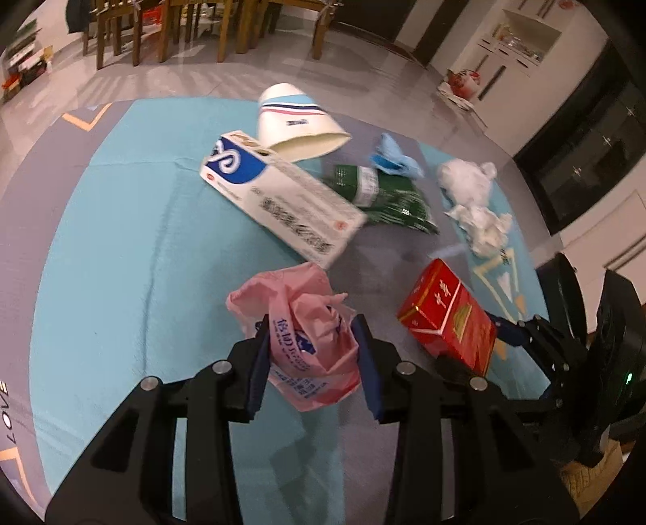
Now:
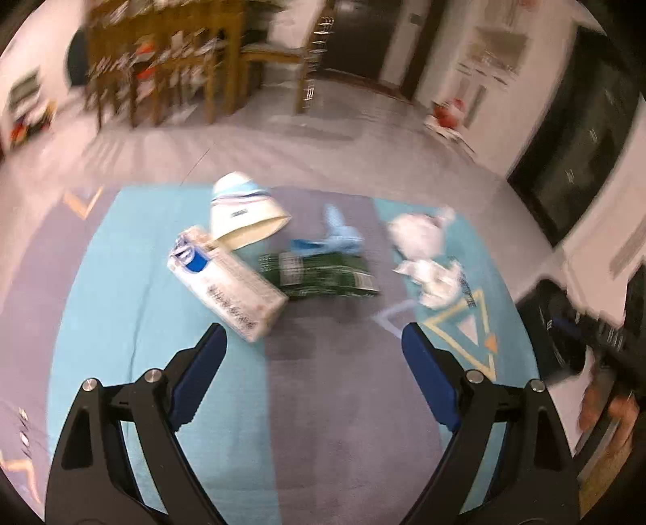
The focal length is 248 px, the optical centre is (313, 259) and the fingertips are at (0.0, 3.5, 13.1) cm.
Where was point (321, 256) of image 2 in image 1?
[396, 178]
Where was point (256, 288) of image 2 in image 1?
[332, 202]
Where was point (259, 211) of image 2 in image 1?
[319, 123]
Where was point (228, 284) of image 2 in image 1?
[292, 197]
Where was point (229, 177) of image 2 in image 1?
[279, 87]
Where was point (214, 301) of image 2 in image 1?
[270, 217]
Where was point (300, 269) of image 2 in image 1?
[376, 188]
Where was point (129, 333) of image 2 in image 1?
[147, 257]
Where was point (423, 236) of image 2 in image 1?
[475, 184]
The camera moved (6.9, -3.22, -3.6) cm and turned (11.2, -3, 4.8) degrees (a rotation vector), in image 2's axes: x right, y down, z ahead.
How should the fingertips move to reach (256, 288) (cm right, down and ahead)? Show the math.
In image 1: (332, 202)
Lens distortion: small
Corrected for the turn = (332, 202) rotated by (-11.2, 3, -4.8) degrees = (342, 249)
Disparity in x = 342 - 256 = 86 px
Pixels from centre = 342 - 313 = 29 px
Depth = (focal length × move right - pixels from centre × move ahead) / disparity = (248 × 6.9 - 29 × (-3.6)) / 86 = (1711.2 - (-104.4)) / 86 = 1815.6 / 86 = 21.1 cm
Right of the camera = (x - centre x) × depth / focal length = (256 - 313) × 21.1 / 248 = -4.8 cm
Down from the camera = (y - centre y) × depth / focal length = (288 - 259) × 21.1 / 248 = 2.5 cm
Offset = (right, down, depth) - fingertips = (-4.8, 2.5, 21.1) - (0.0, 3.5, 13.1) = (-4.8, -1.0, 8.0) cm
Would the fingertips close on that exact spot? no
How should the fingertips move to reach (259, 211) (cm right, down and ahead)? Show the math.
In image 1: (319, 123)
Lens distortion: significant, but it mostly cancels in the depth
Corrected for the turn = (319, 123) rotated by (-11.2, 3, -4.8) degrees = (322, 180)
Disparity in x = 322 - 259 = 63 px
Pixels from centre = 322 - 313 = 9 px
Depth = (focal length × move right - pixels from centre × move ahead) / disparity = (248 × 6.9 - 9 × (-3.6)) / 63 = (1711.2 - (-32.4)) / 63 = 1743.6 / 63 = 27.7 cm
Right of the camera ≈ -6.2 cm
Down from the camera ≈ -5.5 cm
Offset = (right, down, depth) - fingertips = (-6.2, -5.5, 27.7) - (0.0, 3.5, 13.1) = (-6.2, -9.0, 14.6) cm
Would the fingertips close on that exact spot? no
